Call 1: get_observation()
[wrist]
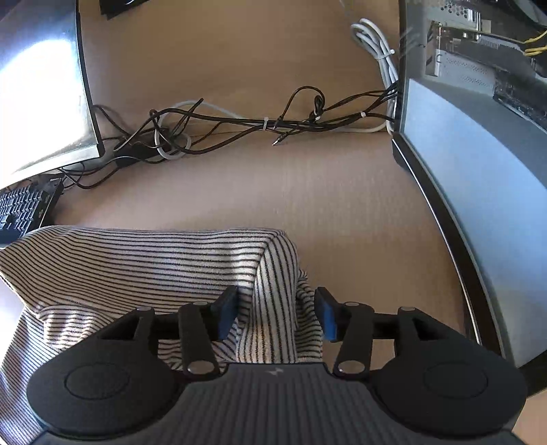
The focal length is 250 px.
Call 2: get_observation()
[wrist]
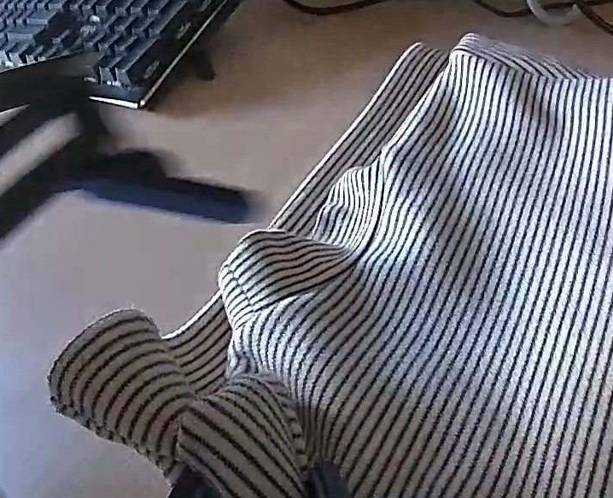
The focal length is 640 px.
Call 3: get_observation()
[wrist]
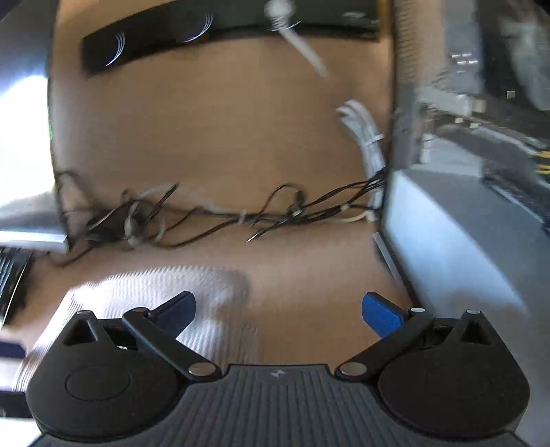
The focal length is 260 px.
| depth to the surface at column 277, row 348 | 21 cm. |
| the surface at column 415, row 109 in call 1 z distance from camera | 25 cm. |
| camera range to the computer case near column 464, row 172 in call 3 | 27 cm. |
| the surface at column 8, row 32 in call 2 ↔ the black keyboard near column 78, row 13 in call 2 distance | 8 cm. |
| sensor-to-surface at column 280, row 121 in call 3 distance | 33 cm. |
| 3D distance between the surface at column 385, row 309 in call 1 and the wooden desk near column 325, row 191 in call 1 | 15 cm. |
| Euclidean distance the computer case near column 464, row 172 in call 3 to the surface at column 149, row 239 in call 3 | 46 cm. |
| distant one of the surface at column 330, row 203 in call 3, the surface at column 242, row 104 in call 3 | The surface at column 330, row 203 in call 3. |
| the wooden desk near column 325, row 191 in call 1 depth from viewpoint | 27 cm. |
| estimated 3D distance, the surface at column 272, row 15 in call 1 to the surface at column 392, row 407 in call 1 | 42 cm. |
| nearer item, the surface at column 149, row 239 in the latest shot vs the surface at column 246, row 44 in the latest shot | The surface at column 246, row 44 in the latest shot. |
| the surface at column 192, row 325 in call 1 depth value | 7 cm. |
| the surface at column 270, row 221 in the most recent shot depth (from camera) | 37 cm. |
